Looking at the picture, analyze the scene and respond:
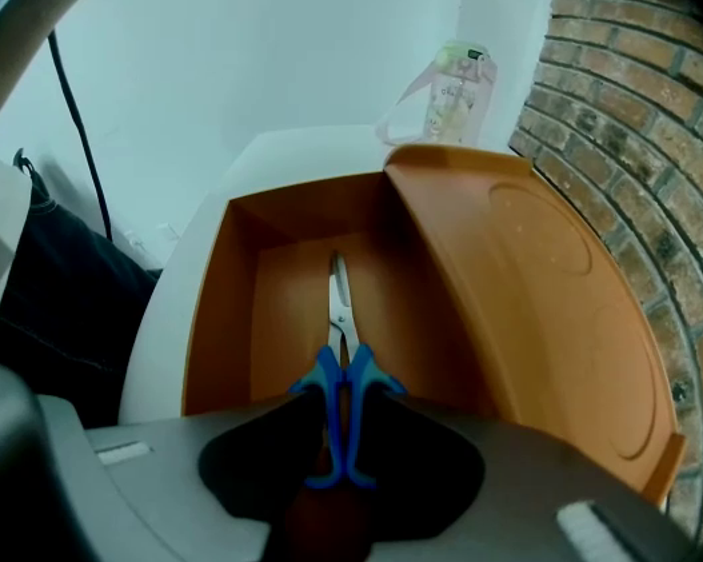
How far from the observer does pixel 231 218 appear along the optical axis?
126 millimetres

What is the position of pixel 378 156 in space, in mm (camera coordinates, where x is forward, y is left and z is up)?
(286, -42, 194)

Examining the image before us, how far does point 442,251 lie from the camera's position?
3.39 inches

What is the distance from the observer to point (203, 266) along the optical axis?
16.6cm

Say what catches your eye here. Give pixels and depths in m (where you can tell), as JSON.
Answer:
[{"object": "scissors", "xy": [343, 357], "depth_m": 0.117}, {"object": "brick wall", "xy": [670, 156]}, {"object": "black cable", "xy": [76, 116]}, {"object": "white table", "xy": [170, 317], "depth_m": 0.135}, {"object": "clear jar", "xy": [456, 87]}, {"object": "open orange box", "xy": [219, 303], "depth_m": 0.099}]

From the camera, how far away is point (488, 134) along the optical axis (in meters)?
0.383

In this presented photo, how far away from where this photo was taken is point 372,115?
1.223ft

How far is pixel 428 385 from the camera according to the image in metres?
0.109

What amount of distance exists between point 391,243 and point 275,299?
0.346 ft

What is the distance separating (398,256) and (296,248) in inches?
3.40

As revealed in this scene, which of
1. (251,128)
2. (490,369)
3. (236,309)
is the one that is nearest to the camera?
(490,369)

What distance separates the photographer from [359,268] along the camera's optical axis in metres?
0.157

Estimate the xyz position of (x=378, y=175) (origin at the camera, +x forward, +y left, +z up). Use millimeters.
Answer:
(133, -19, 75)

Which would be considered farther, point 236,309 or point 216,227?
point 216,227

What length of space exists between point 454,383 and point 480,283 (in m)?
0.071

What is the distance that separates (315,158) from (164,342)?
0.997 feet

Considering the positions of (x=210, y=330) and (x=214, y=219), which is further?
(x=214, y=219)

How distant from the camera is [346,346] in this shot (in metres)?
0.120
